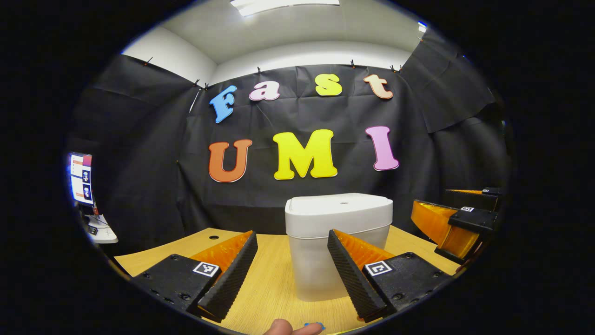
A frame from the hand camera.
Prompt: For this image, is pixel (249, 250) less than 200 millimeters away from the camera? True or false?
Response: true

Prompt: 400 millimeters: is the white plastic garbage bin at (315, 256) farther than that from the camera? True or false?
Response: false

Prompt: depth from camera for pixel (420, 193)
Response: around 640 millimeters

